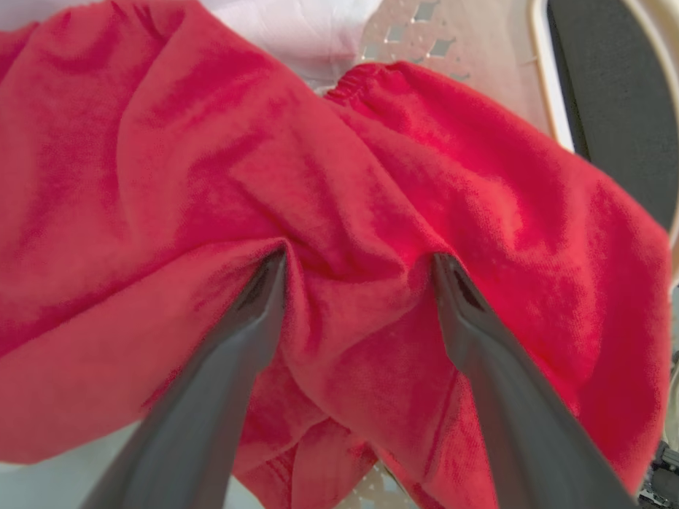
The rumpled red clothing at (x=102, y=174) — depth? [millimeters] 100 mm
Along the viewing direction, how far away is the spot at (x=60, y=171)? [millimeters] 98 mm
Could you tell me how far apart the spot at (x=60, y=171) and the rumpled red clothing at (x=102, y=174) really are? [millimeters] 11 mm
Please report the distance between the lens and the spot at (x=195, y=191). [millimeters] 100 mm
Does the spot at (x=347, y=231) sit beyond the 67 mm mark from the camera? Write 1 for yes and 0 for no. 1
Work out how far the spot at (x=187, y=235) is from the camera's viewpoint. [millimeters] 103 mm
